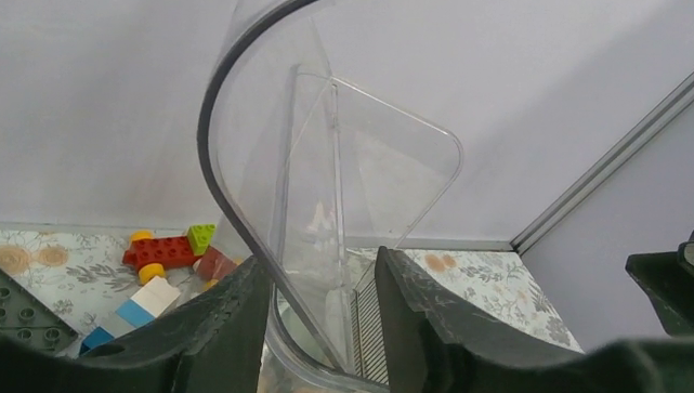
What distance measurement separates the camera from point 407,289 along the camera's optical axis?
0.103m

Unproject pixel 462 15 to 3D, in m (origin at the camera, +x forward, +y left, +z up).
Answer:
(0.518, -0.127, 0.199)

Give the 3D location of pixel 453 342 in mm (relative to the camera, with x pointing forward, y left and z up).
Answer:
(73, -16, -23)

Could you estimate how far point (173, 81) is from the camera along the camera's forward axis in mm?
444

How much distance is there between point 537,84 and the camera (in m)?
0.652

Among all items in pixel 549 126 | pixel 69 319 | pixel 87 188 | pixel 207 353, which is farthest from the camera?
pixel 549 126

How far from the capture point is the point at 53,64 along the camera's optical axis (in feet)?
1.284

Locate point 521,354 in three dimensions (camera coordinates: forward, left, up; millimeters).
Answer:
(67, -25, -22)

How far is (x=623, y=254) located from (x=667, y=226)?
3.45 inches

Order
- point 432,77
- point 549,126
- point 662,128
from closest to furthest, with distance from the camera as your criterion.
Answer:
point 432,77, point 549,126, point 662,128

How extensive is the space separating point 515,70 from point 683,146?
0.397 metres

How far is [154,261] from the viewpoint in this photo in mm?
513

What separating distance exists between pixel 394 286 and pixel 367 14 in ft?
1.356

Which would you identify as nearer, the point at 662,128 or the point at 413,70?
the point at 413,70

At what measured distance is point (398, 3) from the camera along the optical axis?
0.475 m

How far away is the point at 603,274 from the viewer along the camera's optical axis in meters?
0.883

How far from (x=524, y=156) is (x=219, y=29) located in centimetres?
54.9

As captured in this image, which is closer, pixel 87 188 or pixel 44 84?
pixel 44 84

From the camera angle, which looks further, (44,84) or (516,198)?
(516,198)

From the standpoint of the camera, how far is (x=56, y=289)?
46.3 cm

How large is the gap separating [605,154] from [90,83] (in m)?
0.842

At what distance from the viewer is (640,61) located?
2.298ft

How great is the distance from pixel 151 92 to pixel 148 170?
0.337 feet
